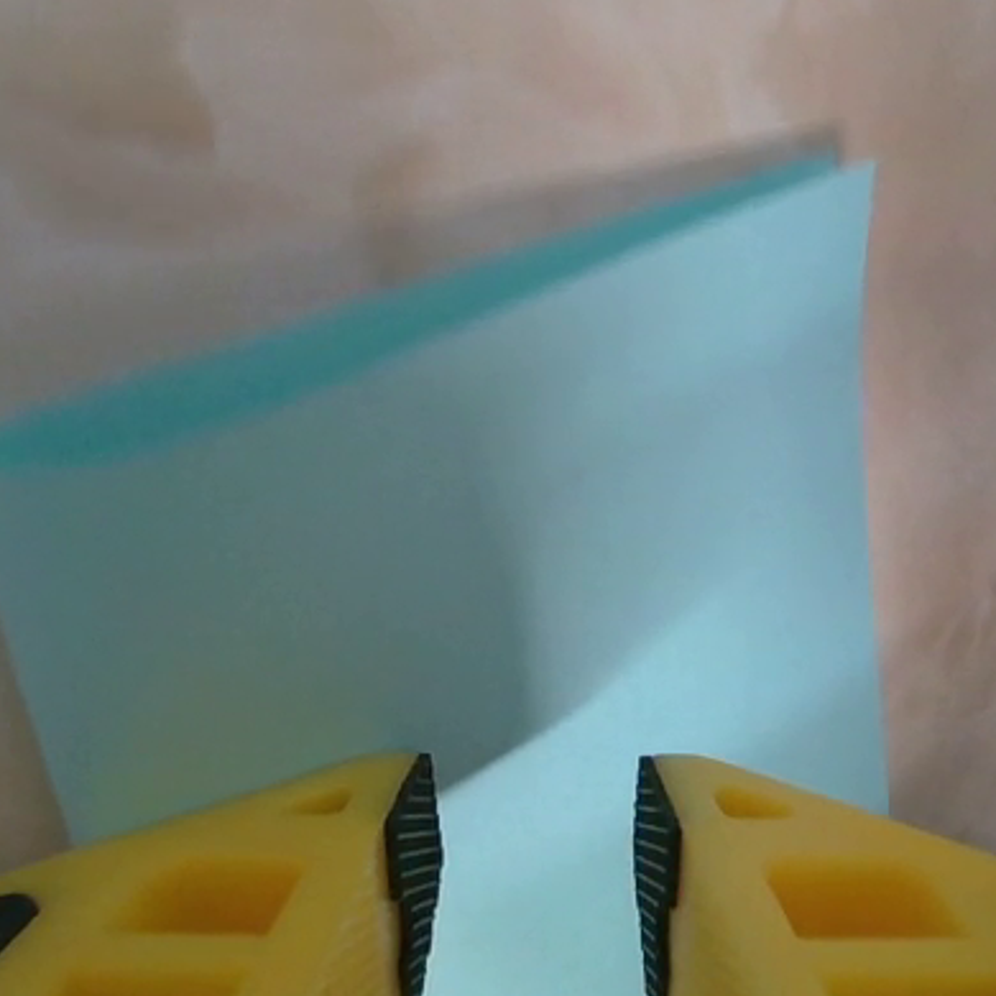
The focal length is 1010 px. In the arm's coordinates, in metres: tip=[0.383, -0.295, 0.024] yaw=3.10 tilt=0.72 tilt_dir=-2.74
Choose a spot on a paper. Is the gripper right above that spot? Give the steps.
Paper: pixel (522, 517)
Going straight down, the gripper lands at: (485, 770)
Gap right in the picture ≈ 0.003 m
Gap up in the picture ≈ 0.026 m
Picture right, in the arm's axes = (cos(yaw), sin(yaw)) = (cos(3.10), sin(3.10)) = (-0.999, 0.042)
Picture up, in the arm's axes = (-sin(yaw), cos(yaw)) = (-0.042, -0.999)
Move = gap right × picture right + gap up × picture up = 0.003 × (-0.999, 0.042) + 0.026 × (-0.042, -0.999) = (-0.004, -0.026) m
Goal = tip + move = (0.383, -0.295) + (-0.004, -0.026) = (0.379, -0.321) m
Length of the move = √((-0.004)² + (-0.026)²) = 0.026 m
Lined up (within 0.02 m)? 0.026 ≥ 0.02, so no
